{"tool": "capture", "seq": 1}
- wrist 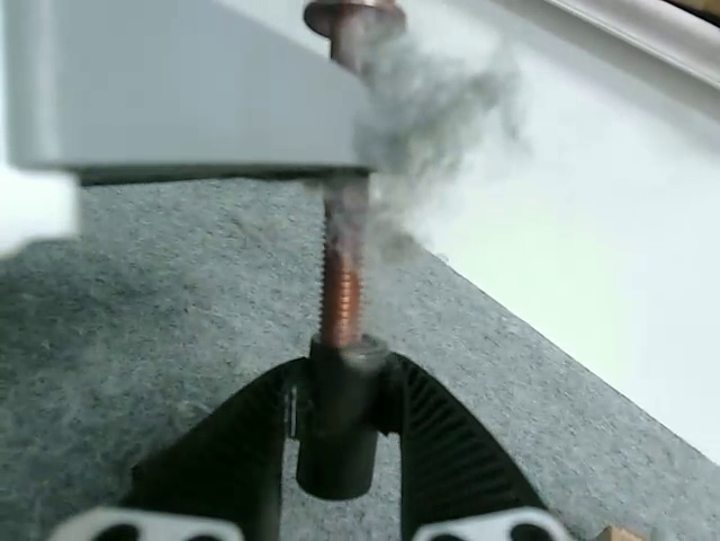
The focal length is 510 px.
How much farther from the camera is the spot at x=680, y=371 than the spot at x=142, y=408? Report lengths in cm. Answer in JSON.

{"result_cm": 18.1}

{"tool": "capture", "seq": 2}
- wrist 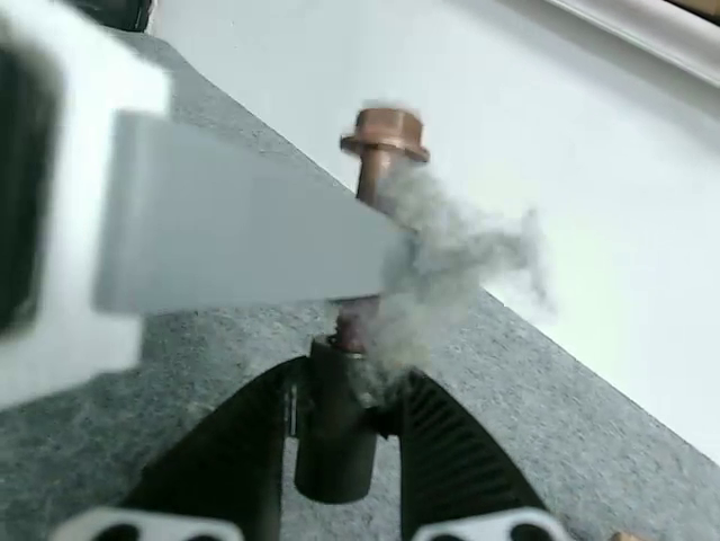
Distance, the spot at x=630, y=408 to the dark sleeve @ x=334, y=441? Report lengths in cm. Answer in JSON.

{"result_cm": 38.7}

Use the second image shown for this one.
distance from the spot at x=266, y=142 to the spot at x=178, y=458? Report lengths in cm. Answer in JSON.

{"result_cm": 49.8}

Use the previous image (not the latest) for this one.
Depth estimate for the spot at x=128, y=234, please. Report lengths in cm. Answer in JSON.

{"result_cm": 32.2}

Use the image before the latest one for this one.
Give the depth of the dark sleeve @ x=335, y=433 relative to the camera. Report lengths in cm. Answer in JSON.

{"result_cm": 12.2}

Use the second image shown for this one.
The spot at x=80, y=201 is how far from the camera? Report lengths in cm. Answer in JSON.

{"result_cm": 5.1}

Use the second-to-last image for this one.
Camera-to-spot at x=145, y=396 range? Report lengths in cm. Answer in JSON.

{"result_cm": 23.6}

